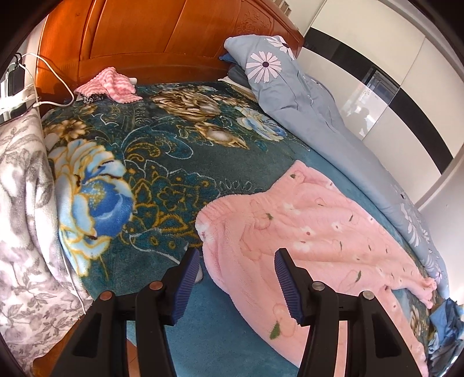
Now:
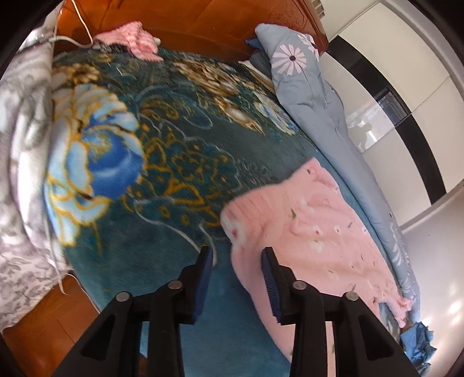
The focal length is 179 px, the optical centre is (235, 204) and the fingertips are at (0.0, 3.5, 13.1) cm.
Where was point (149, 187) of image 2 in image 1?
[139, 223]
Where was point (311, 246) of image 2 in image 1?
[295, 248]
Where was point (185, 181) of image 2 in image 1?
[170, 212]
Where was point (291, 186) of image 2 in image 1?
[266, 193]
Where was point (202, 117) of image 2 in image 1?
[183, 148]
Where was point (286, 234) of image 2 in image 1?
[264, 239]
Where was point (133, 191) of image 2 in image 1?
[128, 228]
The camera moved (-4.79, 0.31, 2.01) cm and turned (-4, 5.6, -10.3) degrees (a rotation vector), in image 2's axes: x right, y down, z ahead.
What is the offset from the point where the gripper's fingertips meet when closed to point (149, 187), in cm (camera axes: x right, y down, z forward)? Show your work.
Match in image 1: (139, 223)
Lens distortion: too large to triangulate
Depth ≈ 15.3 cm
Right of the camera ≈ -8.0 cm
Down from the camera ≈ -1.6 cm
Offset = (right, down, depth) − fingertips = (-8.0, -1.6, 15.3) − (0.0, 3.5, 13.1) = (-8.0, -5.1, 2.2) cm
Between the fingers? no
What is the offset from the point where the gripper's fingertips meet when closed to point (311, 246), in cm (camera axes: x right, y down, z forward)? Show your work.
Match in image 1: (295, 248)
Lens distortion: small
Without the rotation = (295, 248) rotated by (4, -5.6, 10.3) degrees = (268, 242)
Parallax in x = 268 − 311 = -43 px
Pixels from centre = 268 − 235 = 33 px
Depth = (focal length × move right − pixels from centre × move ahead) / parallax = (179 × (-4.79) − 33 × 2.01) / (-43) = (-857.41 − 66.33) / (-43) = -923.74 / (-43) = 21.5 cm
Right of the camera ≈ 10.0 cm
Down from the camera ≈ 5.5 cm
Offset = (right, down, depth) − fingertips = (10.0, 5.5, 21.5) − (0.0, 3.5, 13.1) = (10.0, 2.0, 8.4) cm
Between the fingers? no
